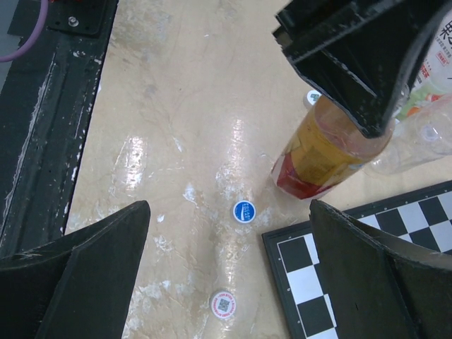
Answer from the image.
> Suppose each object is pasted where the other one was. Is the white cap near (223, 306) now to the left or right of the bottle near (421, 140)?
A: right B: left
A
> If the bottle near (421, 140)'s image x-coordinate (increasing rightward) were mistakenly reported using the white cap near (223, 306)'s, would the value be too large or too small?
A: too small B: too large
A
